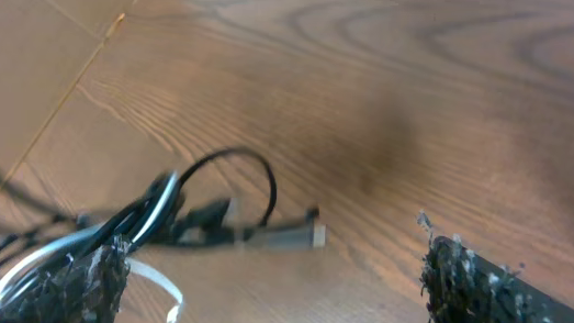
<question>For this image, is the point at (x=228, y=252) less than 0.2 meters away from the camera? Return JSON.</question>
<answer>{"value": false}</answer>
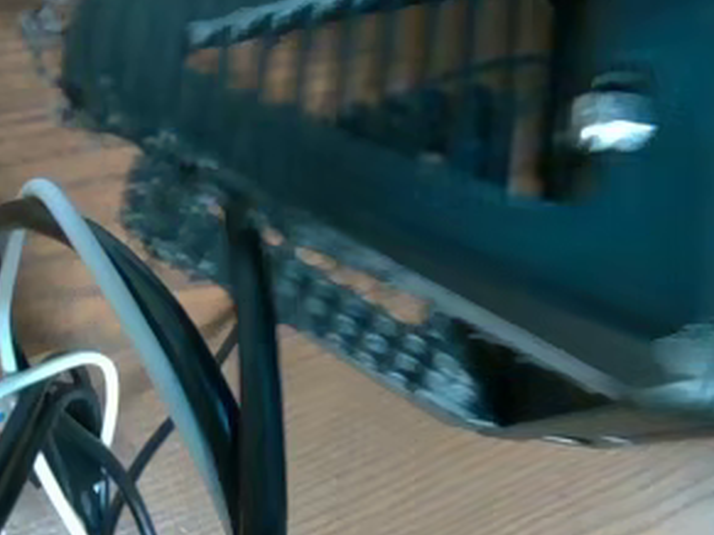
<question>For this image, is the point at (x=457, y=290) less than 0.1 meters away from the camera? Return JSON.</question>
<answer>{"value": true}</answer>
